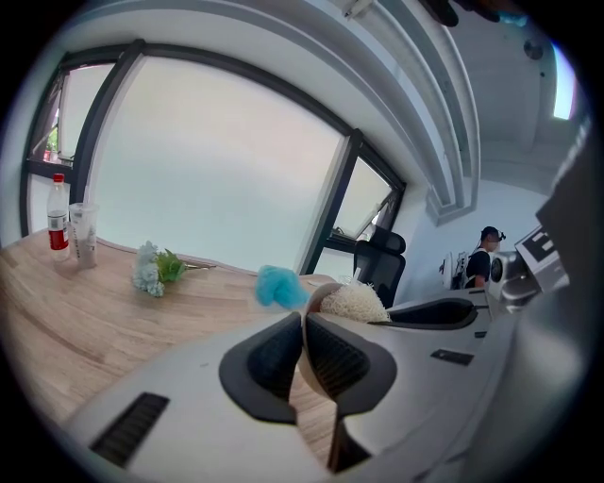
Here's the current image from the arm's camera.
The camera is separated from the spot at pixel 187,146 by 54.8 centimeters.
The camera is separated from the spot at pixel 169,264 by 28.1 centimeters.
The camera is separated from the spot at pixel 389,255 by 96.2 centimeters.
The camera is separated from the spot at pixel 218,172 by 66.8 centimeters.
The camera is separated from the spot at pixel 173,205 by 60.4 centimeters.
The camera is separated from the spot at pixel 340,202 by 96.9 centimeters.
